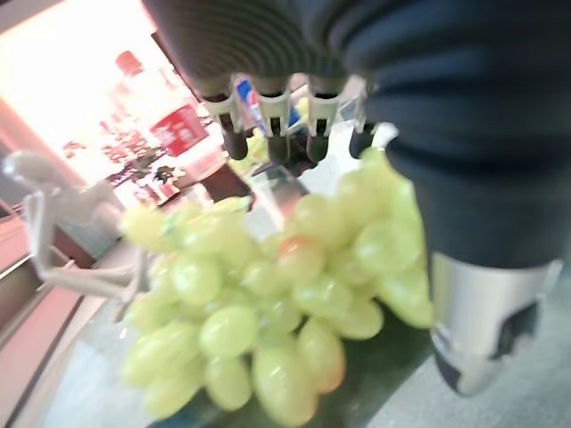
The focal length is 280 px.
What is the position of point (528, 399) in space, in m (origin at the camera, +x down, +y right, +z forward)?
(0.051, 0.070, 0.082)

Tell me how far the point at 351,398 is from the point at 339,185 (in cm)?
9.4

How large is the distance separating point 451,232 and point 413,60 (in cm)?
3.3

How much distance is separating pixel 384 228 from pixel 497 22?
0.082 m

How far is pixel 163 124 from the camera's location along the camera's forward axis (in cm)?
34.0

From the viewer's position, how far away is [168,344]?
0.112m

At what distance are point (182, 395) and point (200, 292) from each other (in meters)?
0.041

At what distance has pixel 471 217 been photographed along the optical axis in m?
0.052

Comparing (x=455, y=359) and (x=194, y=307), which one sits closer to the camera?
(x=455, y=359)

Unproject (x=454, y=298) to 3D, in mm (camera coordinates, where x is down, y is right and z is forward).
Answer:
(15, 36, 62)

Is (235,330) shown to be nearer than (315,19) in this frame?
No

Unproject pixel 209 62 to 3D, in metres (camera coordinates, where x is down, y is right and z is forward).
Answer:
(-0.048, -0.024, 0.081)

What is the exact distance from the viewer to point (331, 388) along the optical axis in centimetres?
10.5

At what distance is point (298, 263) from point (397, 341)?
5.5cm

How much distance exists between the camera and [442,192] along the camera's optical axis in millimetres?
53

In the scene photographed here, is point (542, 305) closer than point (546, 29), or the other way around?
point (546, 29)

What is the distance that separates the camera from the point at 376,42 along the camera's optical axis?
50 millimetres

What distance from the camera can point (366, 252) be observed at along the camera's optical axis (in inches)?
4.62

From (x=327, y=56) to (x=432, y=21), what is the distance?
3.0 cm

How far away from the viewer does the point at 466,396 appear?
8.2cm

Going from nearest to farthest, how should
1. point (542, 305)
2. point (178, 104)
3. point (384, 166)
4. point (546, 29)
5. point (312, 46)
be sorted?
1. point (546, 29)
2. point (312, 46)
3. point (542, 305)
4. point (384, 166)
5. point (178, 104)

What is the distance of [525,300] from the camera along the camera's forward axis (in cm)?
5.6

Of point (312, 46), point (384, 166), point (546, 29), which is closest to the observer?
point (546, 29)
